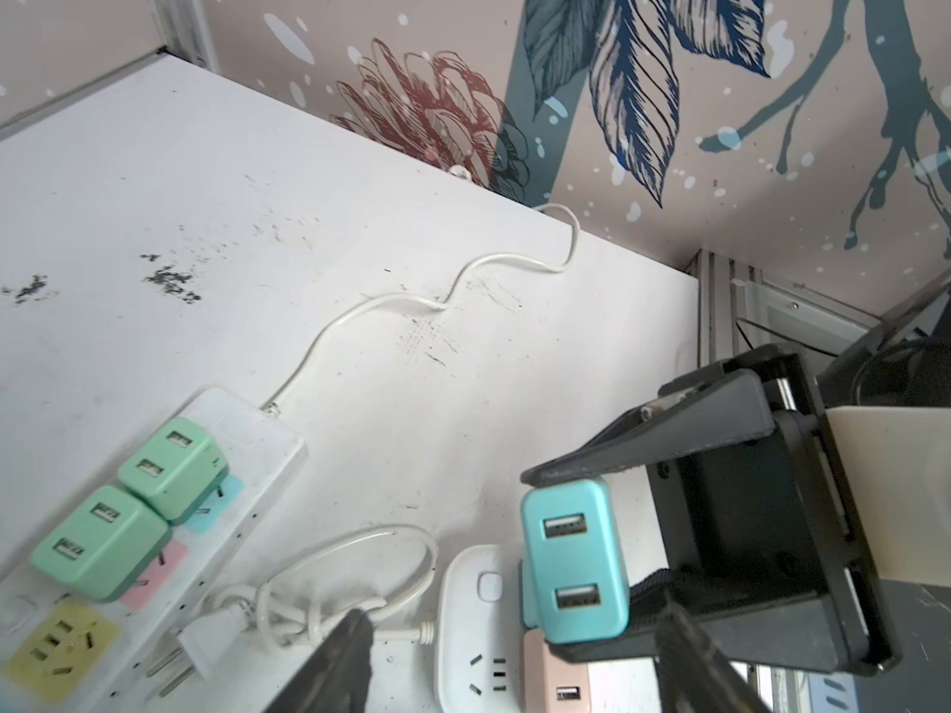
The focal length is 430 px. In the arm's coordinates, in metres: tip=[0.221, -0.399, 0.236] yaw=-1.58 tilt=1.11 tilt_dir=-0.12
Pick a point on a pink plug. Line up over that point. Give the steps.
Pink plug: pixel (553, 675)
Spot straight below the gripper: (432, 685)
Offset right in the image ~ 0.057 m
Offset up in the image ~ 0.002 m
Image right, in the arm's axes = (cos(yaw), sin(yaw)) = (cos(-1.58), sin(-1.58)) = (-0.009, -1.000)
Image up, in the arm's axes = (-sin(yaw), cos(yaw)) = (1.000, -0.009)
Move = offset right * image right + offset up * image up = 0.057 * (-0.009, -1.000) + 0.002 * (1.000, -0.009) = (0.001, -0.057) m
Goal = tip + move = (0.221, -0.399) + (0.001, -0.057) = (0.222, -0.456) m
Distance to move = sqrt(0.001**2 + (-0.057)**2) = 0.057 m
Lined up to begin with (within 0.02 m)? 0.057 >= 0.02, so no
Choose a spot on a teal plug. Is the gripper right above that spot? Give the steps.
Teal plug: pixel (572, 563)
Spot straight below the gripper: (432, 685)
Offset right in the image ~ 0.022 m
Offset up in the image ~ 0.017 m
Image right, in the arm's axes = (cos(yaw), sin(yaw)) = (cos(-1.58), sin(-1.58)) = (-0.009, -1.000)
Image up, in the arm's axes = (-sin(yaw), cos(yaw)) = (1.000, -0.009)
Move = offset right * image right + offset up * image up = 0.022 * (-0.009, -1.000) + 0.017 * (1.000, -0.009) = (0.017, -0.022) m
Goal = tip + move = (0.221, -0.399) + (0.017, -0.022) = (0.238, -0.421) m
Distance to move = sqrt(0.017**2 + (-0.022)**2) = 0.028 m
Lined up (within 0.02 m)? 0.028 >= 0.02, so no
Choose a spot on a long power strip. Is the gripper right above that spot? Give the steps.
Long power strip: pixel (271, 436)
Spot straight below the gripper: (432, 685)
Offset right in the image ~ -0.122 m
Offset up in the image ~ 0.130 m
Image right, in the arm's axes = (cos(yaw), sin(yaw)) = (cos(-1.58), sin(-1.58)) = (-0.009, -1.000)
Image up, in the arm's axes = (-sin(yaw), cos(yaw)) = (1.000, -0.009)
Move = offset right * image right + offset up * image up = -0.122 * (-0.009, -1.000) + 0.130 * (1.000, -0.009) = (0.131, 0.121) m
Goal = tip + move = (0.221, -0.399) + (0.131, 0.121) = (0.352, -0.278) m
Distance to move = sqrt(0.131**2 + 0.121**2) = 0.178 m
Lined up (within 0.02 m)? 0.178 >= 0.02, so no
